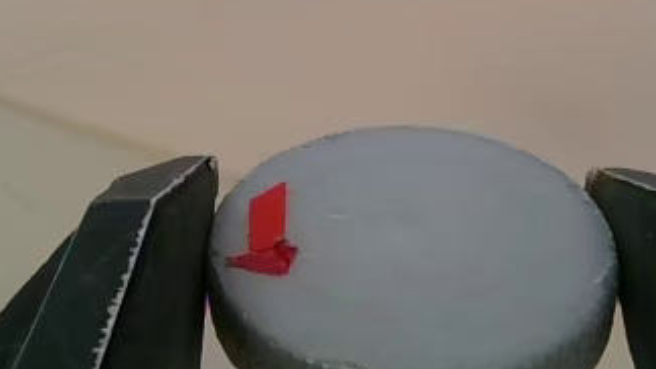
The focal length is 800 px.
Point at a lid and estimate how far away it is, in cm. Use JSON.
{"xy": [410, 280], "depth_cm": 8.5}
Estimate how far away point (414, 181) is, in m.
0.10
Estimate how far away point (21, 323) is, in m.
0.06
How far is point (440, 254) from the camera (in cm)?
8.8
